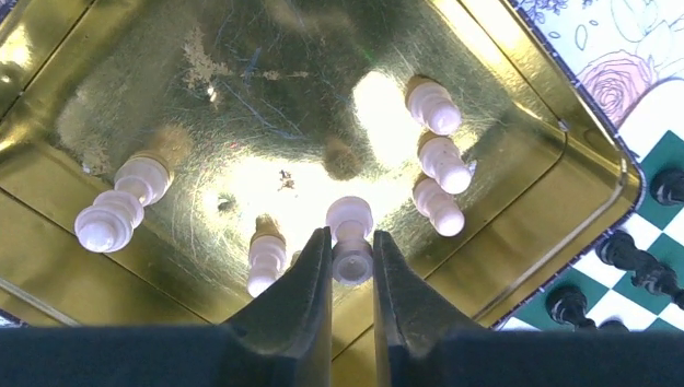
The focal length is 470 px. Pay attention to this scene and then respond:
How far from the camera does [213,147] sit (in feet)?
0.60

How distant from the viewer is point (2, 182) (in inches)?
7.06

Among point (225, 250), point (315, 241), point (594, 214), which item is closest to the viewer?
point (315, 241)

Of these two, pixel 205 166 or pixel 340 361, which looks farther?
pixel 340 361

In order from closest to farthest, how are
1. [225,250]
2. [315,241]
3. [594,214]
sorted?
[315,241] → [594,214] → [225,250]

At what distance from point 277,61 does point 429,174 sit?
0.234ft

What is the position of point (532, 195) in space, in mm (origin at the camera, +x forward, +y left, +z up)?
(191, -79, -1)

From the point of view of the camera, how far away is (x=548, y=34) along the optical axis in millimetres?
176

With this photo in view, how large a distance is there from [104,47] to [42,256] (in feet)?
0.26

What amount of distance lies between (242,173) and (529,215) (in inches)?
4.52

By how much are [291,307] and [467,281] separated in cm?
11.8

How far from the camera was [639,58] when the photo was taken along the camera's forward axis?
182 millimetres

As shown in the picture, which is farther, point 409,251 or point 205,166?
point 409,251

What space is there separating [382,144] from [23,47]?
0.13 meters

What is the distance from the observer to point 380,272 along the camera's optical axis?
4.14 inches

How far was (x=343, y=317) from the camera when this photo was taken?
0.714 feet

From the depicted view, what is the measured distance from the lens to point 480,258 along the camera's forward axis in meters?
0.19

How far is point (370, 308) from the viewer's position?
217 millimetres

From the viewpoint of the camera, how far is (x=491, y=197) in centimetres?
20.0

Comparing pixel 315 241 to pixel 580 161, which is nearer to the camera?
pixel 315 241

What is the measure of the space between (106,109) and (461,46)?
0.436ft

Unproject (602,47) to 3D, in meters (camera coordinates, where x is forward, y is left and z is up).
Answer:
(0.180, -0.104, 0.058)

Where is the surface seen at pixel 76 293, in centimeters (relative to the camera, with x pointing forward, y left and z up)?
(17.2, 9.5, -3.6)
